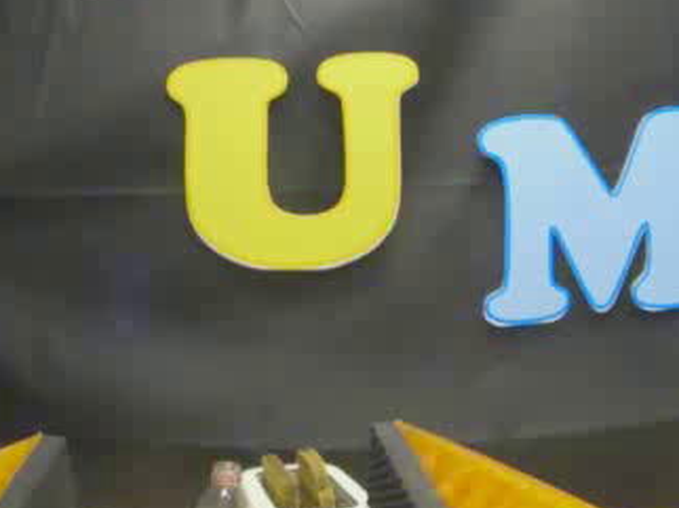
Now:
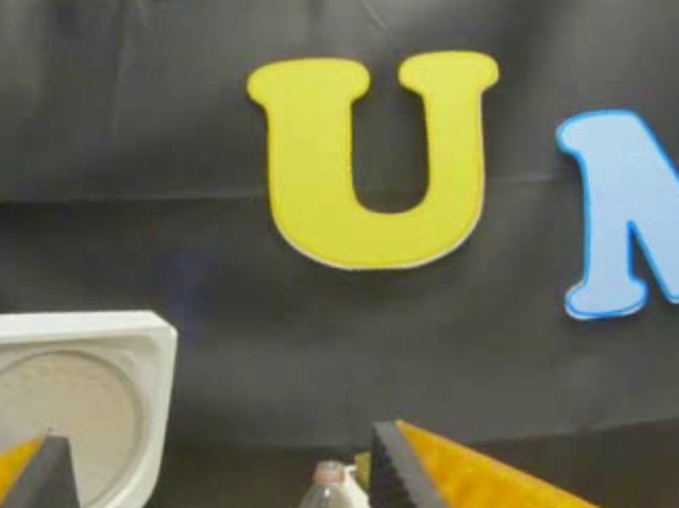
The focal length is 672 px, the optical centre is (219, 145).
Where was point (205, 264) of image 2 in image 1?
[134, 262]
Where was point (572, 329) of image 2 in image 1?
[490, 336]
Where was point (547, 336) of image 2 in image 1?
[464, 342]
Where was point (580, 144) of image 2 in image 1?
[503, 148]
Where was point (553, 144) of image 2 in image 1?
[474, 148]
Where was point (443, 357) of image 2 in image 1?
[356, 360]
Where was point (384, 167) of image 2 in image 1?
[300, 168]
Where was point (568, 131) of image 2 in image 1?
[490, 135]
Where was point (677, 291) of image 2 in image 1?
[602, 300]
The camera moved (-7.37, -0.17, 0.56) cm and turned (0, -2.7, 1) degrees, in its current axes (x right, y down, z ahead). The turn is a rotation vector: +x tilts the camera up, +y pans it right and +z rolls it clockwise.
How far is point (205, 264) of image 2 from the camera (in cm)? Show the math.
Match in image 1: (134, 262)
Lens distortion: too large to triangulate
Depth by eye ≈ 94.4 cm
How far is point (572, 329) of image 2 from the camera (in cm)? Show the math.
Match in image 1: (490, 336)
Lens distortion: too large to triangulate
Depth by eye ≈ 78.4 cm
